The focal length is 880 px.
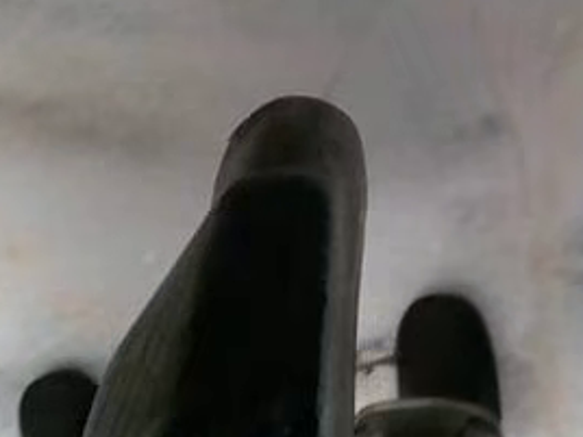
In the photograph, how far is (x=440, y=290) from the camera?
2.079ft

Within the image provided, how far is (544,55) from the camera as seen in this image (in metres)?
0.61

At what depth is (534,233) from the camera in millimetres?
617

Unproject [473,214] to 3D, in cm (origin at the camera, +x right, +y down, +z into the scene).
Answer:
(13.1, -0.3, 62.6)

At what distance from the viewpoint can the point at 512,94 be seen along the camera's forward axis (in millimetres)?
618

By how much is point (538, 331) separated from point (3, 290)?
15.75 inches

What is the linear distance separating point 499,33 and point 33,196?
37.3 centimetres

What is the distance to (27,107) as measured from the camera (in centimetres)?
69.7

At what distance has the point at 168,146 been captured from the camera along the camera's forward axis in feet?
2.21

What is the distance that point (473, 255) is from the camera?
0.63 m

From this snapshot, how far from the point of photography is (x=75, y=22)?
0.69 meters

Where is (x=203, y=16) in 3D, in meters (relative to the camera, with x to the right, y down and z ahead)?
(-0.067, -0.154, 0.665)

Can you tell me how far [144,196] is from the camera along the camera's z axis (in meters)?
0.68

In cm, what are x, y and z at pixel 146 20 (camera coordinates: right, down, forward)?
(-11.0, -15.2, 67.4)
